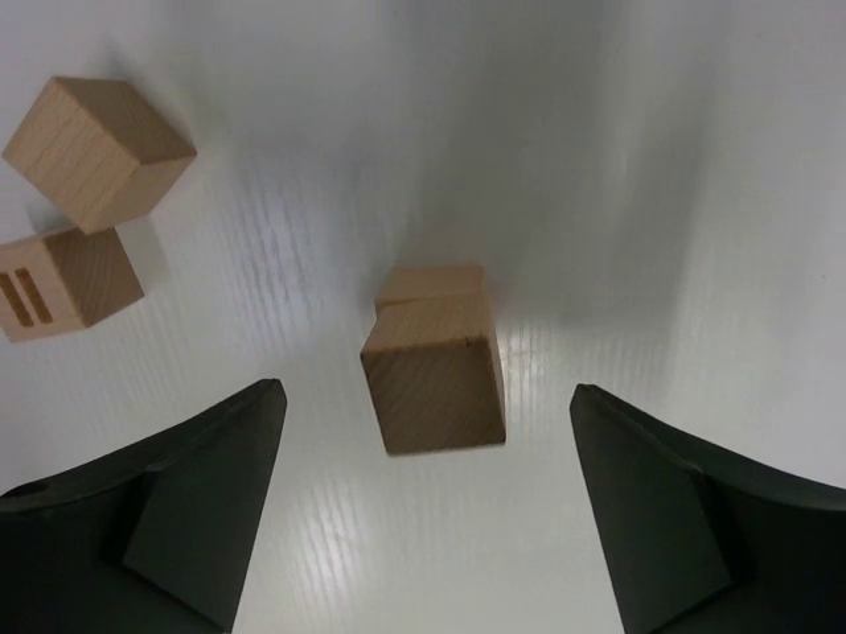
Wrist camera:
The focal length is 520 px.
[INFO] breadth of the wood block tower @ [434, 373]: 0.03 m.
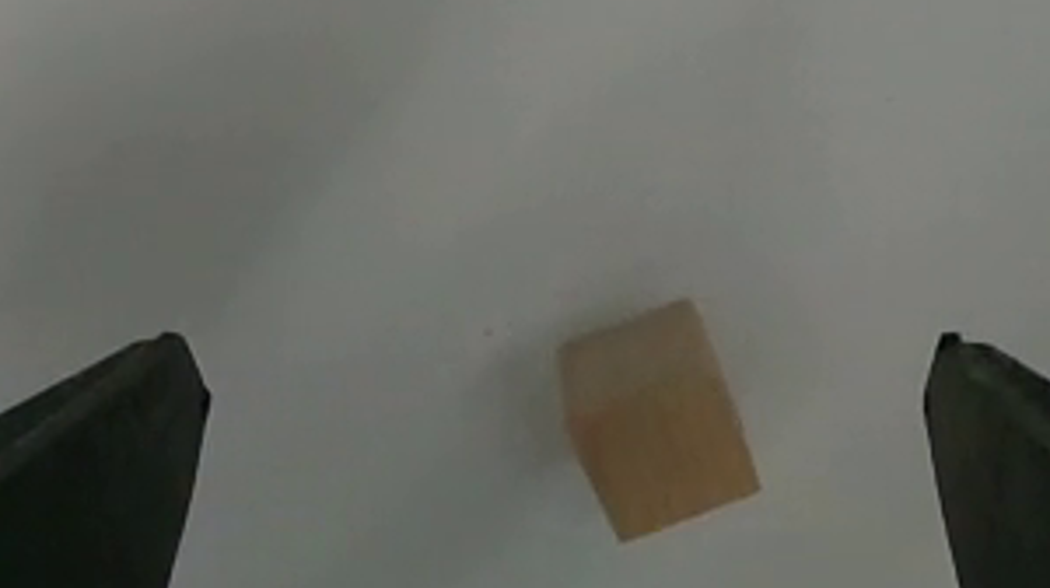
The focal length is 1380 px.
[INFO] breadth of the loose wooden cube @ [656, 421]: 0.03 m.
